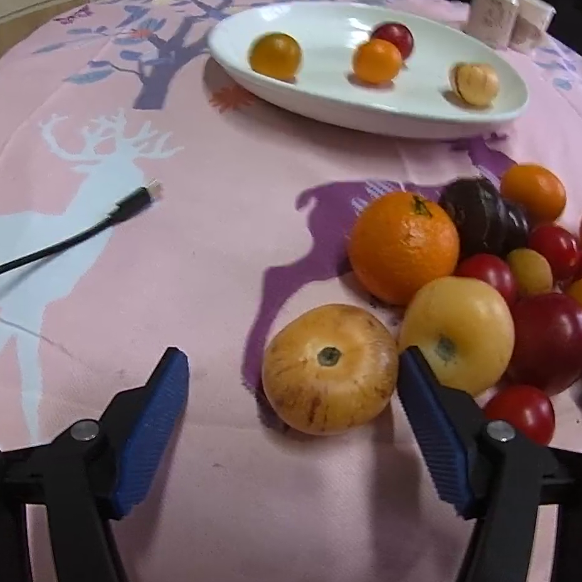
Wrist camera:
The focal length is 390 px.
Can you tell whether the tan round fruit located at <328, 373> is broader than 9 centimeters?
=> Nope
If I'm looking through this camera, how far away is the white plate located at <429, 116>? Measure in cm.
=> 18.4 centimeters
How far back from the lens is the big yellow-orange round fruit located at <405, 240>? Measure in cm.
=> 13.6 centimeters
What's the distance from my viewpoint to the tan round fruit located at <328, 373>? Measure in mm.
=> 106 millimeters
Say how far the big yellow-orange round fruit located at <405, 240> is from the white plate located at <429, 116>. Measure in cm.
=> 9.0 centimeters
